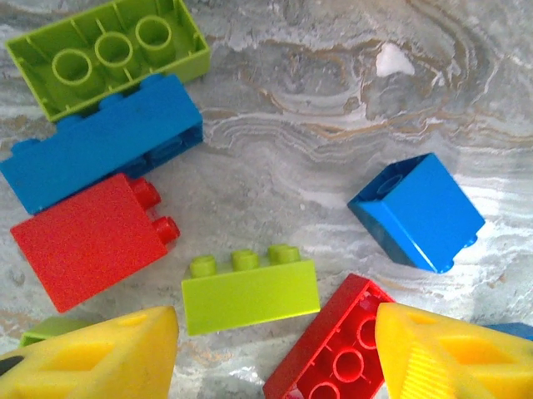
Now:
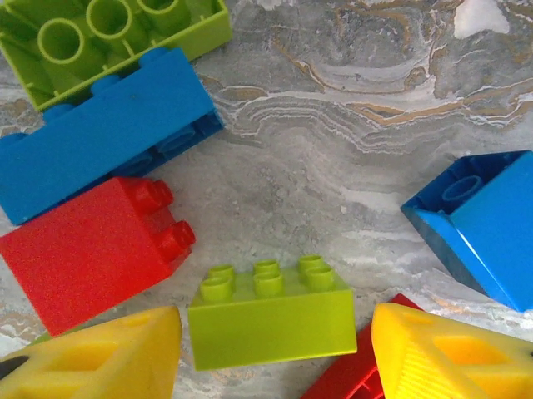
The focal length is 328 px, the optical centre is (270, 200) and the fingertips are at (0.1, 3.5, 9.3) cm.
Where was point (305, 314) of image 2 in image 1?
[276, 281]
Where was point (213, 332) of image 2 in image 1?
[204, 300]
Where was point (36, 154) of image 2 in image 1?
[51, 154]
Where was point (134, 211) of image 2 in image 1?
[137, 201]
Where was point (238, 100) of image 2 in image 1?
[214, 119]
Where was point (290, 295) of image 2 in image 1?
[265, 267]
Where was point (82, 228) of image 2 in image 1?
[90, 216]
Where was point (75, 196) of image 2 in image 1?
[85, 189]
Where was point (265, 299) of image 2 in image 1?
[244, 271]
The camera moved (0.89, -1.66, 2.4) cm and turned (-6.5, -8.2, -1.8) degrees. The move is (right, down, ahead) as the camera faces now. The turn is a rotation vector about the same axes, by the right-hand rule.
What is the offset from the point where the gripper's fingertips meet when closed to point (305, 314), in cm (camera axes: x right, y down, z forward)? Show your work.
In image 1: (276, 281)
Lens distortion: small
With the camera's turn undone = (276, 281) rotated by (6.5, 8.2, 1.8) degrees = (321, 244)
Parallax in y = 244 - 314 = -70 px
Pixels from centre = 244 - 200 = 44 px
Depth = (focal length * move down - pixels from centre * move ahead) / parallax = (328 * (-1.66) - 44 * 2.4) / (-70) = (-544.48 - 105.6) / (-70) = -650.08 / (-70) = 9.3 cm
Right of the camera = (x - centre x) * depth / focal length = (305 - 270) * 9.3 / 328 = 1.0 cm
Down from the camera = (y - centre y) * depth / focal length = (314 - 200) * 9.3 / 328 = 3.2 cm
Offset = (right, down, depth) - fingertips = (1.0, 3.2, 9.3) - (0.1, 3.5, 9.3) = (0.9, -0.3, 0.0) cm
Is that point where the fingertips would close? yes
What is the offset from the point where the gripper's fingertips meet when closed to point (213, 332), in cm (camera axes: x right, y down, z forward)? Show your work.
In image 1: (204, 300)
Lens distortion: small
With the camera's turn undone = (204, 300) rotated by (6.5, 8.2, 1.8) degrees = (251, 258)
Parallax in y = 258 - 332 = -74 px
Pixels from centre = 258 - 200 = 58 px
Depth = (focal length * move down - pixels from centre * move ahead) / parallax = (328 * (-1.66) - 58 * 2.4) / (-74) = (-544.48 - 139.2) / (-74) = -683.68 / (-74) = 9.2 cm
Right of the camera = (x - centre x) * depth / focal length = (213 - 270) * 9.2 / 328 = -1.6 cm
Down from the camera = (y - centre y) * depth / focal length = (332 - 200) * 9.2 / 328 = 3.7 cm
Offset = (right, down, depth) - fingertips = (-1.6, 3.7, 9.2) - (0.1, 3.5, 9.3) = (-1.7, 0.2, -0.1) cm
Is that point where the fingertips would close? yes
